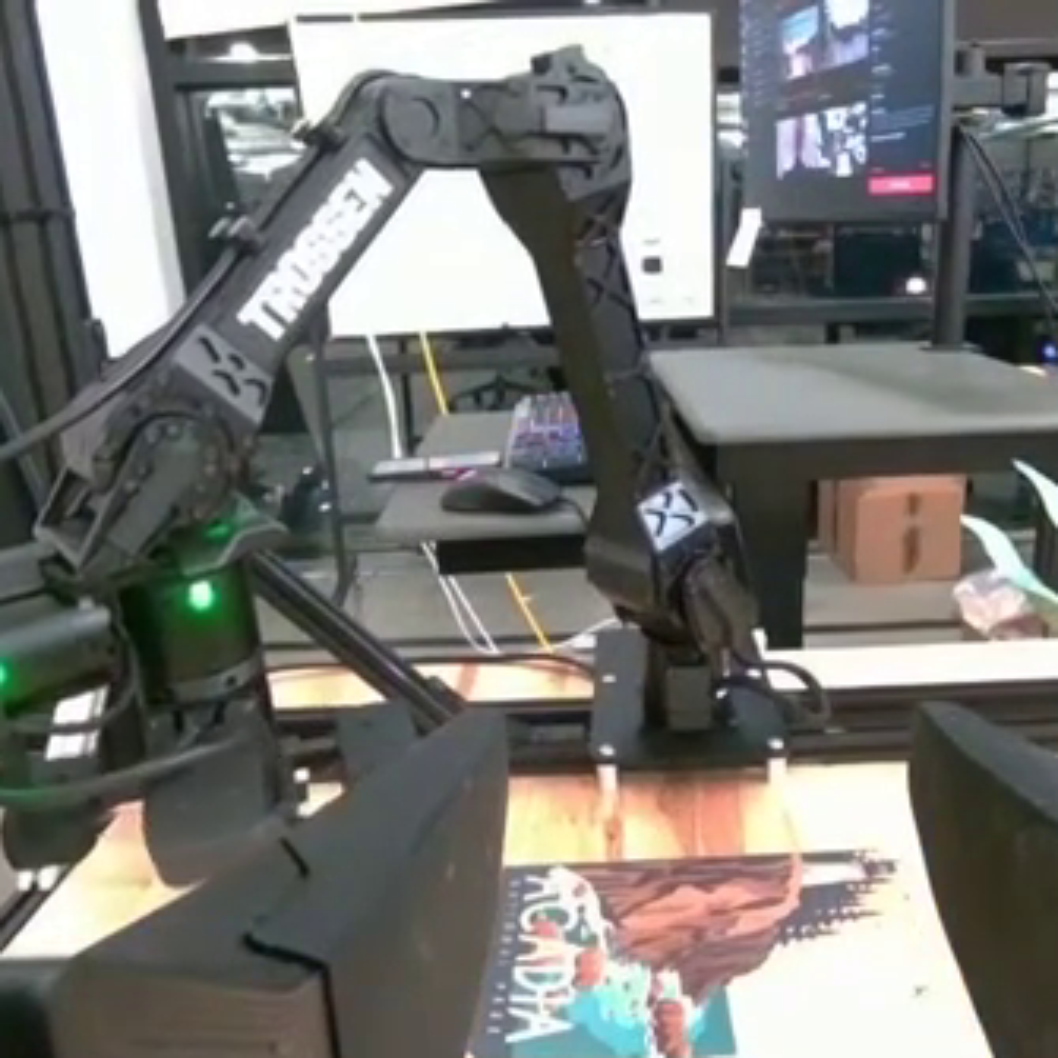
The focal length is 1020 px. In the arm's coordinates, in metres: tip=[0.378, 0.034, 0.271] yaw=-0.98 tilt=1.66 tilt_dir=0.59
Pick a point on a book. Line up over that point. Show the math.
Book: at (693, 967)
Where the gripper would land: below the image
Error right in the image ≈ 0.014 m
Error up in the image ≈ 0.303 m
Image right, in the arm's axes = (cos(yaw), sin(yaw)) = (cos(-0.98), sin(-0.98)) = (0.557, -0.830)
Image up, in the arm's axes = (-sin(yaw), cos(yaw)) = (0.830, 0.557)
Move = error right × image right + error up × image up = 0.014 × (0.557, -0.830) + 0.303 × (0.830, 0.557) = (0.259, 0.157) m
New position = tip + move = (0.378, 0.034) + (0.259, 0.157) = (0.637, 0.191) m
Distance to move = √(0.259² + 0.157²) = 0.303 m
Lined up before moving (within 0.02 m)? 0.303 ≥ 0.02, so no
